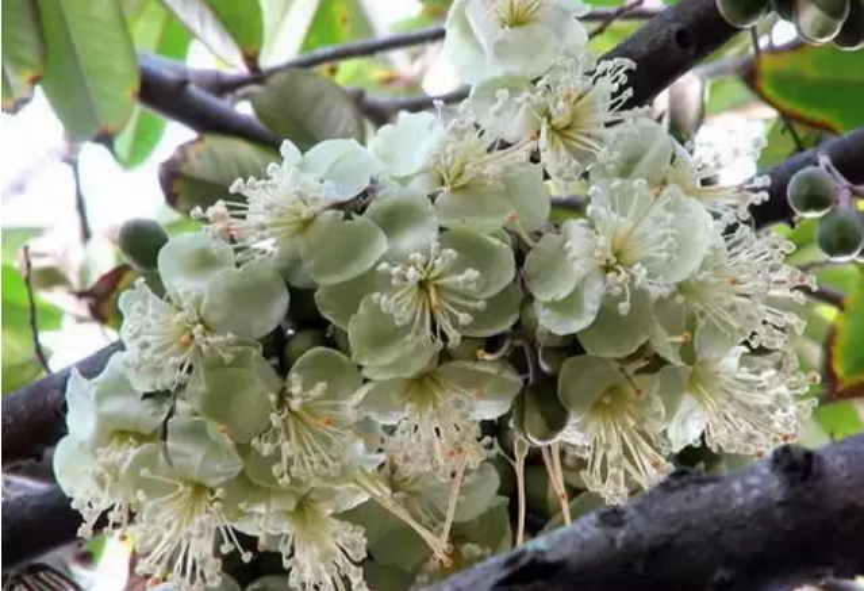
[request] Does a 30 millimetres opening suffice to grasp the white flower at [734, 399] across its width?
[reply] no
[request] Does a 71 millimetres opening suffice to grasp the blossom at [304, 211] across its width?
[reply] yes
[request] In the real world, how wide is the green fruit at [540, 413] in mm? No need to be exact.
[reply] 17 millimetres
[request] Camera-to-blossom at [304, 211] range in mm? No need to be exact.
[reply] 551 millimetres
